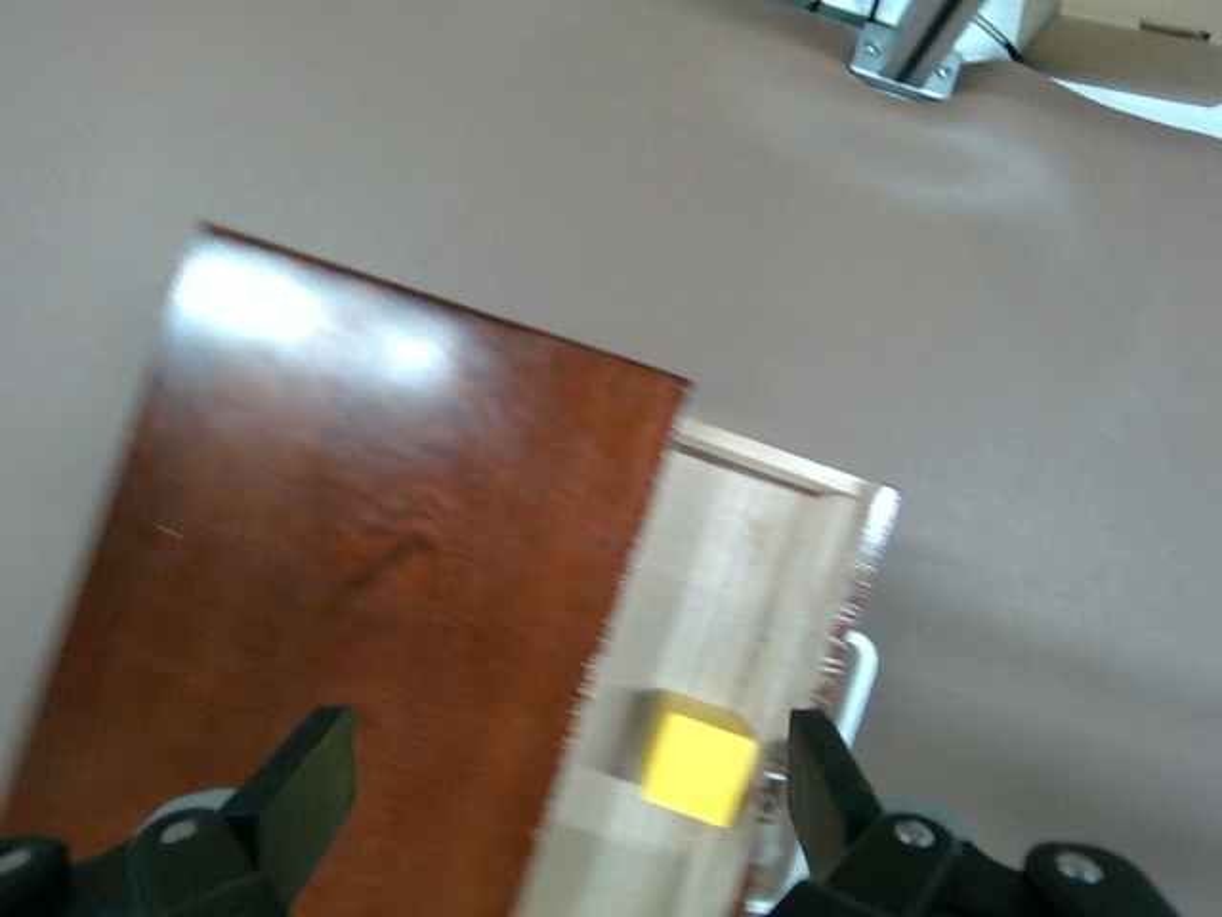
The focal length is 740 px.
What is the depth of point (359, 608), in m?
0.35
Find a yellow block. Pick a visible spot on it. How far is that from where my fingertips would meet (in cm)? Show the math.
Where the fingertips would meet: at (570, 746), depth ≈ 16.4 cm
Yellow block: at (701, 749), depth ≈ 40.0 cm
Forward = object depth - fingertip depth = 40.0 - 16.4 = 23.6 cm
Right of the fingertips ≈ 5.6 cm
Down from the fingertips ≈ 9.1 cm
Total distance = √(forward² + right² + down²) = √(23.6² + 5.6² + 9.1²) = 25.9 cm
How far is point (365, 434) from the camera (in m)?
0.36
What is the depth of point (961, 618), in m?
0.56
